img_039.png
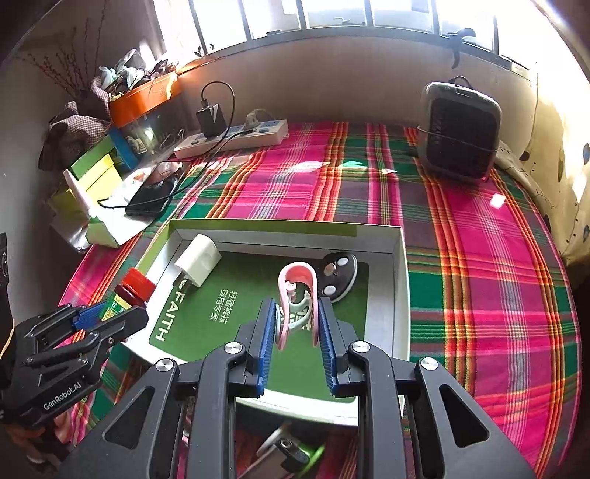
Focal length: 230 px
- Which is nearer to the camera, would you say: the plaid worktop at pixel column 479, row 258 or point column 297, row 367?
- point column 297, row 367
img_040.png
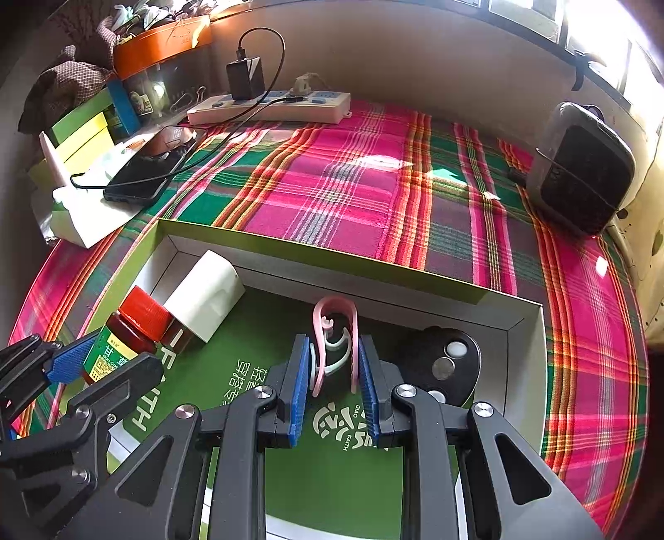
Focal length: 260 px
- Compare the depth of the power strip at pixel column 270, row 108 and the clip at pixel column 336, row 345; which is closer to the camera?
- the clip
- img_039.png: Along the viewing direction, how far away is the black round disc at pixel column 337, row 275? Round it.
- approximately 0.17 m
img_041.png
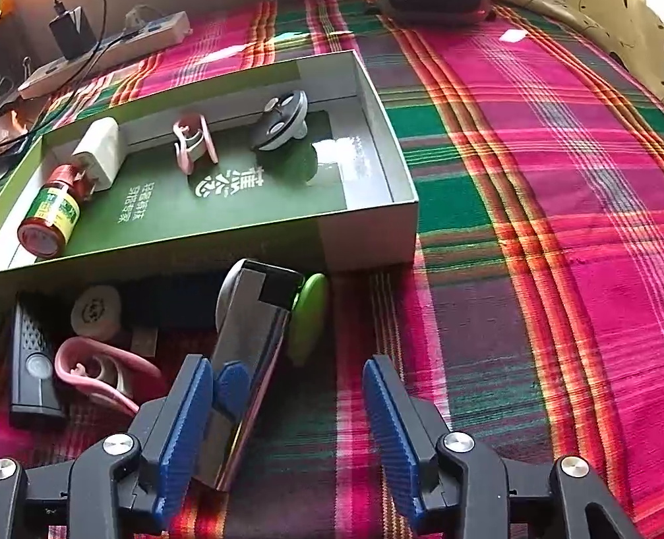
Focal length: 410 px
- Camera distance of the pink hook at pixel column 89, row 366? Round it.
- approximately 0.14 m
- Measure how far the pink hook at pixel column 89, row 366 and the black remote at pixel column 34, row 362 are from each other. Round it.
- approximately 0.03 m
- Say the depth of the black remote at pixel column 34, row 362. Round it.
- approximately 0.14 m
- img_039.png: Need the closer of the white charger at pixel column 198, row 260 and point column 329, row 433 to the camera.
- point column 329, row 433
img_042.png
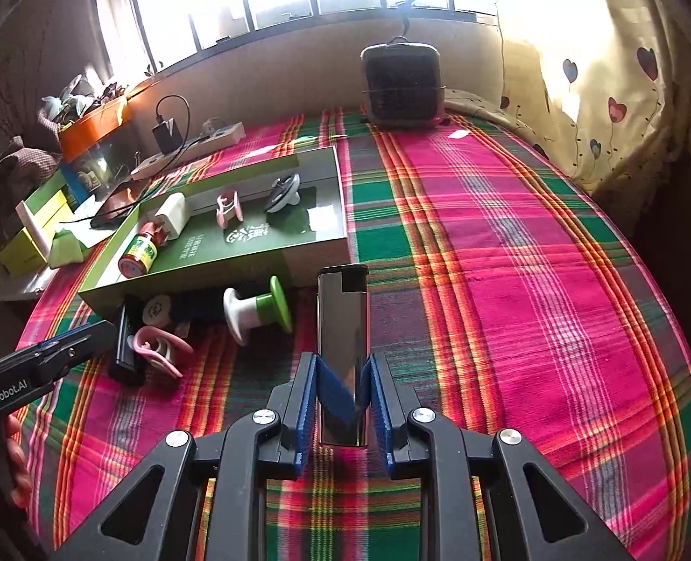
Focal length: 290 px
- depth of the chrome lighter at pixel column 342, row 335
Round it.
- approximately 0.11 m
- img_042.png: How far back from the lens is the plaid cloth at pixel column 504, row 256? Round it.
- approximately 0.18 m
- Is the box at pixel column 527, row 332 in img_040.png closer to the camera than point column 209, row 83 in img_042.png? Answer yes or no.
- yes
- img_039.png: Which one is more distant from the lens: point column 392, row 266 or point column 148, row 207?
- point column 148, row 207
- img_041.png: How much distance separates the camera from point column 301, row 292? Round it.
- approximately 0.13 m
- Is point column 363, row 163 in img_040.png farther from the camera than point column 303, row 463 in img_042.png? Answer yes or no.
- yes
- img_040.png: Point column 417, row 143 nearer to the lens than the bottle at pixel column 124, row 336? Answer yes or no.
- no
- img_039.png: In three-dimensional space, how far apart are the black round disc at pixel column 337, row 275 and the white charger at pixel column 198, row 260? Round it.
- approximately 0.12 m
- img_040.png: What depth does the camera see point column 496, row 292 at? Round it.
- approximately 0.11 m
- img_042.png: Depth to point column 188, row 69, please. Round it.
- approximately 0.46 m
